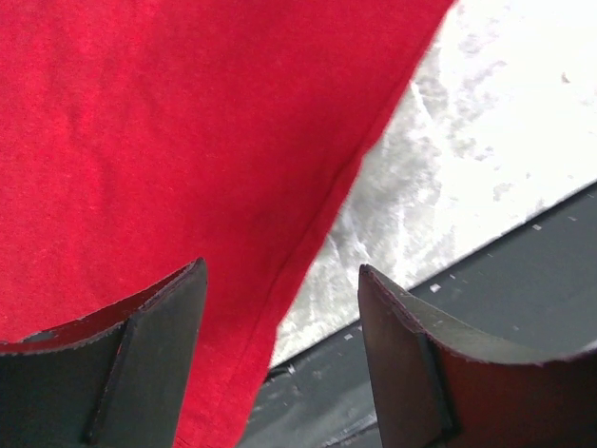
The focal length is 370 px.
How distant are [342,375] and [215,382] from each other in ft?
0.263

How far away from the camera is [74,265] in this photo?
18.5 cm

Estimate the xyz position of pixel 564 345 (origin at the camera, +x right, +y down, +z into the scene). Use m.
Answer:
(0.194, 0.089, 0.269)

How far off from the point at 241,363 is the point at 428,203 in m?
0.144

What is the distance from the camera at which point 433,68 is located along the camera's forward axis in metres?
0.200

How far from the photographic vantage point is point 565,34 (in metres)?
0.211

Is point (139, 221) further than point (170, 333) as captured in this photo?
Yes

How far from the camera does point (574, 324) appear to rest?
0.266 meters

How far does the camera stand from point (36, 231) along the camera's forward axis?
0.177 m

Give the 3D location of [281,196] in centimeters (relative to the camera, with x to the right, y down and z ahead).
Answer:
(-0.9, -1.5, 19.8)

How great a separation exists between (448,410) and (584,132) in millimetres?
244

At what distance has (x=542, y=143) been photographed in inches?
8.91

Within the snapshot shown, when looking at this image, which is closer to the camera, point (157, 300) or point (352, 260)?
point (157, 300)

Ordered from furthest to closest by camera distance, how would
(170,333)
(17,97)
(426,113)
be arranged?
(426,113), (17,97), (170,333)

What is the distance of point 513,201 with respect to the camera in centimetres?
23.3

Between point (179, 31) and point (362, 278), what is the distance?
0.448ft

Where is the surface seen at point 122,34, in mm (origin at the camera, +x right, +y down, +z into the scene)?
(-78, -84, 164)

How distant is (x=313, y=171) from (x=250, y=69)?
0.194 feet

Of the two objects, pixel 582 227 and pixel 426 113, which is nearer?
pixel 426 113

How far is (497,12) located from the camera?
0.199 m

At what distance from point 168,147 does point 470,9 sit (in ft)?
0.565

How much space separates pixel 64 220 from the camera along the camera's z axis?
17.9cm

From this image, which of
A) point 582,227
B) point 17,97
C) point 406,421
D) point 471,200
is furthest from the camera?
point 582,227
